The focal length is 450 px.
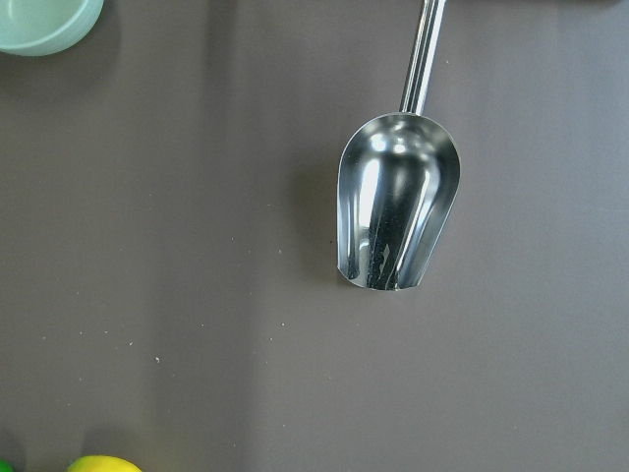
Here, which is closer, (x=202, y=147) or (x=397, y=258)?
(x=397, y=258)

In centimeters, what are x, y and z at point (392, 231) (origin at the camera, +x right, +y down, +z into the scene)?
(6.4, -0.3, 37.5)

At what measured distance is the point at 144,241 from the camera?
0.40 m

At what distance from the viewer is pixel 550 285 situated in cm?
39.4

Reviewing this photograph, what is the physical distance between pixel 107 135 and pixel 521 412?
43.5 cm

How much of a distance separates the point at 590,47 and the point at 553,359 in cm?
27.6

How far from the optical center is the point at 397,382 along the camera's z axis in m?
0.39

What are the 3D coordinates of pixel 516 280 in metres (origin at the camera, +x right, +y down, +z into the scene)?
(0.174, 0.040, 0.394)

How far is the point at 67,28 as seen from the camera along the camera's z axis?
354 mm

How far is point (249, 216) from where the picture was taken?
1.313 ft

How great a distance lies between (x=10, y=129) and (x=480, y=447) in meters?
0.50

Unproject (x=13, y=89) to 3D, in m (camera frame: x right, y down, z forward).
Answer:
(-0.273, -0.130, 0.408)

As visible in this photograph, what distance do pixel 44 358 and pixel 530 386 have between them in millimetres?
422

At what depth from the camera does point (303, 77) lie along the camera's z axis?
40.5 centimetres

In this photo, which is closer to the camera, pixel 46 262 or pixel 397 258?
pixel 397 258

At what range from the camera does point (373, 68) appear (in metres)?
0.40

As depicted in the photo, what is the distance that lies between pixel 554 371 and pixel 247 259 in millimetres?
283

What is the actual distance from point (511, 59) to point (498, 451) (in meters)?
0.34

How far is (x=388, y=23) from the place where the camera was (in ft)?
1.33

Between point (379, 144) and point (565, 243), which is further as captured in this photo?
point (565, 243)

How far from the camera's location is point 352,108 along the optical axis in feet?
1.32
